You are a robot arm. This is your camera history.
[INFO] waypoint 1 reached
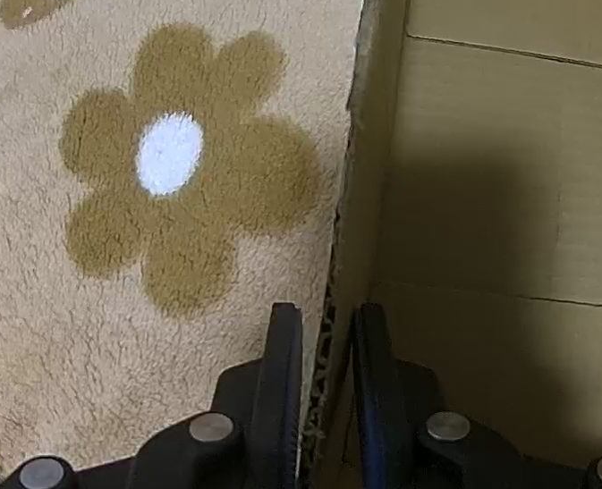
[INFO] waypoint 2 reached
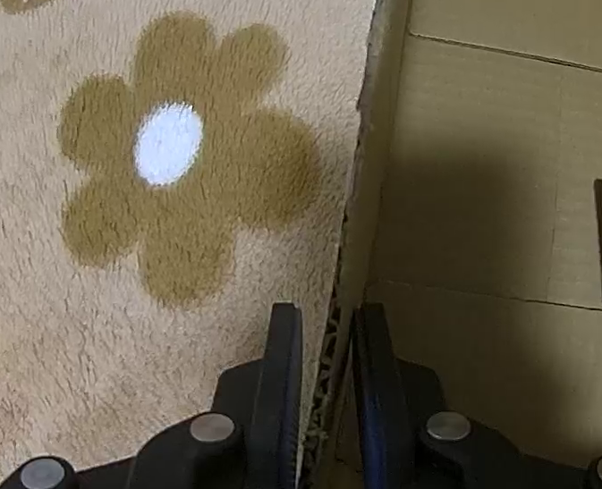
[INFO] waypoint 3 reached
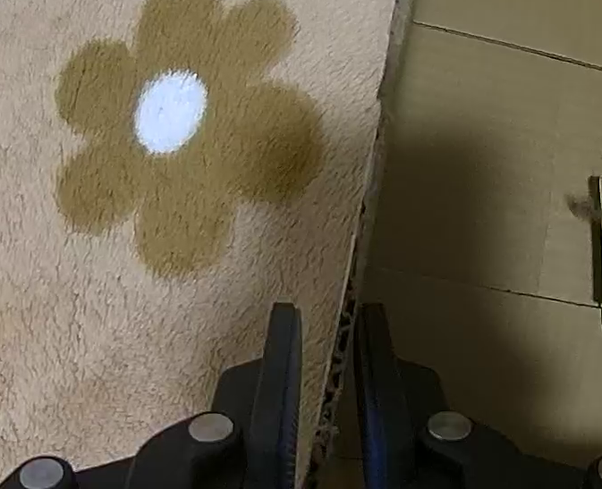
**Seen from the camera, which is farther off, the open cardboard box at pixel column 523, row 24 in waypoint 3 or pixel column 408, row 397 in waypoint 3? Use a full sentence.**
Between the open cardboard box at pixel column 523, row 24 in waypoint 3 and pixel column 408, row 397 in waypoint 3, the object deeper in the scene is the open cardboard box at pixel column 523, row 24 in waypoint 3.

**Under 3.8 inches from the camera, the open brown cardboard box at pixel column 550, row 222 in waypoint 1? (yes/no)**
No

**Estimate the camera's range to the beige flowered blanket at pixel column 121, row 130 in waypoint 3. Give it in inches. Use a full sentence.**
The estimated depth of the beige flowered blanket at pixel column 121, row 130 in waypoint 3 from the camera is 8.3 inches.

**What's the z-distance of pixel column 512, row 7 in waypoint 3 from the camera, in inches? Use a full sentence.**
Pixel column 512, row 7 in waypoint 3 sits 8.0 inches from the camera.

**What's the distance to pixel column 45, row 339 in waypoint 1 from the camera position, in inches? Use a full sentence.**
Relative to the camera, pixel column 45, row 339 in waypoint 1 sits at a depth of 8.3 inches.

